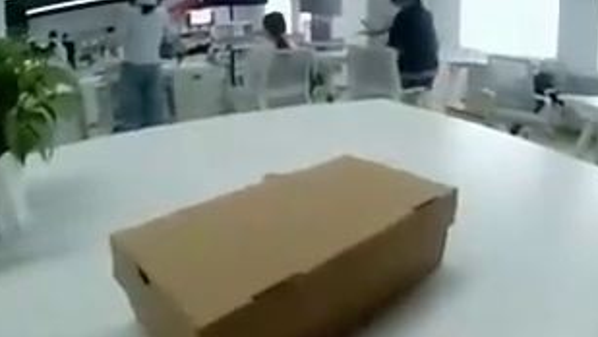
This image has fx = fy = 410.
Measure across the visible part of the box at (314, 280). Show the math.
Actual span ≈ 16.4 cm
Opposite edges: (249, 187), (350, 332)
Span in pixels = √((350 − 249)² + (332 − 187)²) = 177 px
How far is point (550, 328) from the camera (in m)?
0.339
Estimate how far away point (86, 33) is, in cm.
536.5
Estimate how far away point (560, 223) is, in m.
0.532
